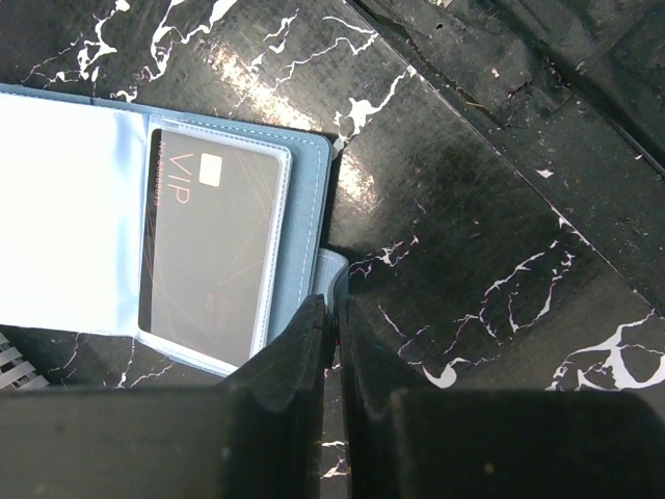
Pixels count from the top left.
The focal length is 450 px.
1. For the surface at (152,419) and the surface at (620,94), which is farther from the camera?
surface at (620,94)
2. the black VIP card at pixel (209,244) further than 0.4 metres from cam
no
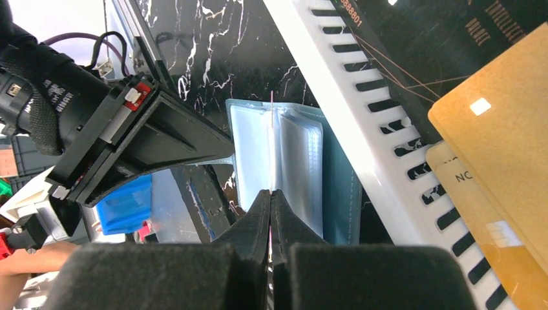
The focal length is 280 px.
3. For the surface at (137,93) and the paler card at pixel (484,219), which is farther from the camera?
surface at (137,93)
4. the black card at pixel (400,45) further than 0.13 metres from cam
no
